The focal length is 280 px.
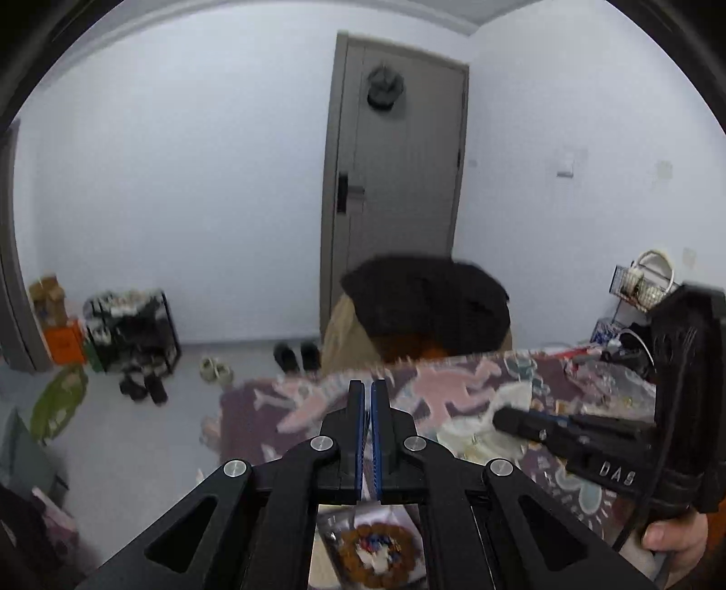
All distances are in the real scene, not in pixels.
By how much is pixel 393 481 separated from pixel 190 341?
6.471ft

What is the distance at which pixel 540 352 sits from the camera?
2.153 ft

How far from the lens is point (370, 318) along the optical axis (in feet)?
2.17

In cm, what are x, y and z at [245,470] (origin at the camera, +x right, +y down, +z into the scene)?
(-3.4, 4.4, 6.5)

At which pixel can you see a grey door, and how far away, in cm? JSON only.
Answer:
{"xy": [399, 182], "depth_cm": 153.3}

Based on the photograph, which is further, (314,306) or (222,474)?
(314,306)

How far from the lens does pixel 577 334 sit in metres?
0.91

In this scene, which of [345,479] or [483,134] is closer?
[345,479]

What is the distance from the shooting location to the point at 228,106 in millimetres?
1062

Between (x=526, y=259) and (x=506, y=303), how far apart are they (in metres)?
0.60

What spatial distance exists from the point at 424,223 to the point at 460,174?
0.42 m

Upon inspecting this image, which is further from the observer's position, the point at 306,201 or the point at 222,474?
the point at 306,201

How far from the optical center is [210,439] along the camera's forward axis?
1.330ft

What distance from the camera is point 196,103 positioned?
0.98 meters

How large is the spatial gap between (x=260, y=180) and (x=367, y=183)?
2.000 feet

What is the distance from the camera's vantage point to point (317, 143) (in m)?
1.31

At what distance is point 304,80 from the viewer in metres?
1.10

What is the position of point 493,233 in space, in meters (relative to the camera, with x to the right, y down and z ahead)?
(0.715, -0.458, 1.395)
